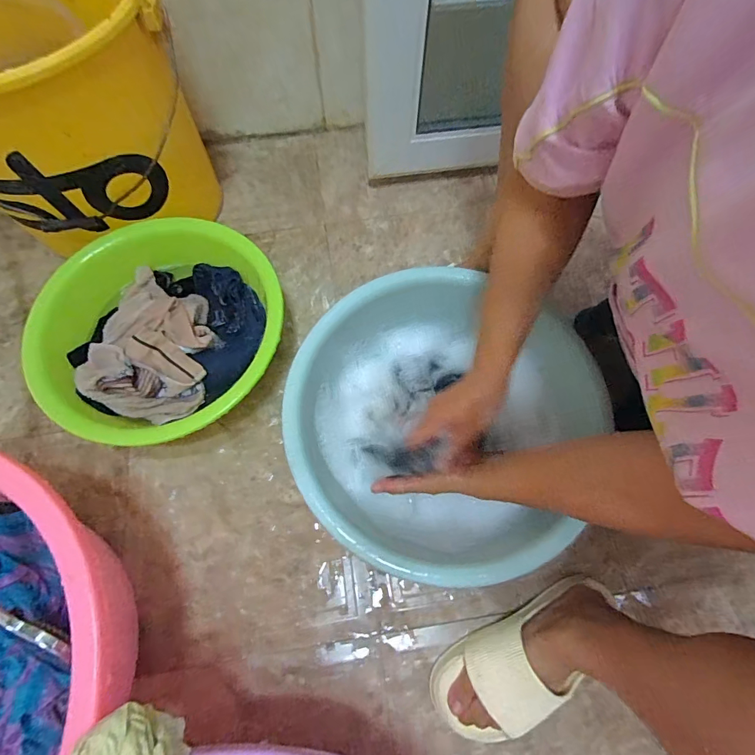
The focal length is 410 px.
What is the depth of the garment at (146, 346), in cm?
58.2
